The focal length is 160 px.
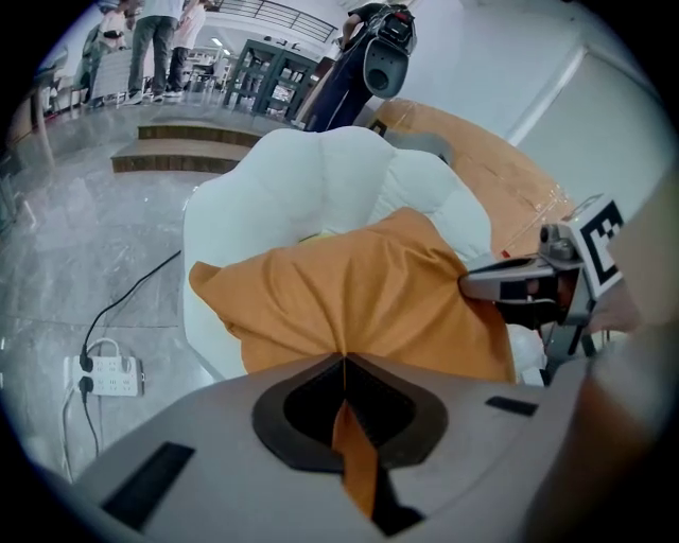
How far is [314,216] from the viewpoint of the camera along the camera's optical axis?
1.302ft

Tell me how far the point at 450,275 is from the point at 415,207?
38.1cm

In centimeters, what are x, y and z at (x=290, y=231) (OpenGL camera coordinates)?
(-11.2, 8.6, -34.1)

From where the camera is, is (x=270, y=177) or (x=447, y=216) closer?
(x=270, y=177)

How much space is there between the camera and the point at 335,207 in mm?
436

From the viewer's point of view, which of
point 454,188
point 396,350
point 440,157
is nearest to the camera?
point 396,350

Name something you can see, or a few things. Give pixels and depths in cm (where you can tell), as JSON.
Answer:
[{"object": "white padded seat", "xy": [340, 180], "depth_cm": 40.9}, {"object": "cushion", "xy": [361, 298]}]

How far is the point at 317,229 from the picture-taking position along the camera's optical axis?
42.9 cm

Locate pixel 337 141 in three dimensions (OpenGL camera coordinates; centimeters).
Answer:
(-0.7, 35.9, -37.5)

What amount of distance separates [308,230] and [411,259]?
1.000 ft

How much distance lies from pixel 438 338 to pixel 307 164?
1.408ft

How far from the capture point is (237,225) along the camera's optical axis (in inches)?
10.36

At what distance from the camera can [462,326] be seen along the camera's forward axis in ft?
0.440

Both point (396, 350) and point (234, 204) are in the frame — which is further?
point (234, 204)

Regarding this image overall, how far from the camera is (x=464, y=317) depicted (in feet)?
0.450

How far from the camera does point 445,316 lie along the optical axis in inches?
5.30

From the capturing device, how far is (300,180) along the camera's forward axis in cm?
34.5

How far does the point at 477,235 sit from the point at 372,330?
548 millimetres
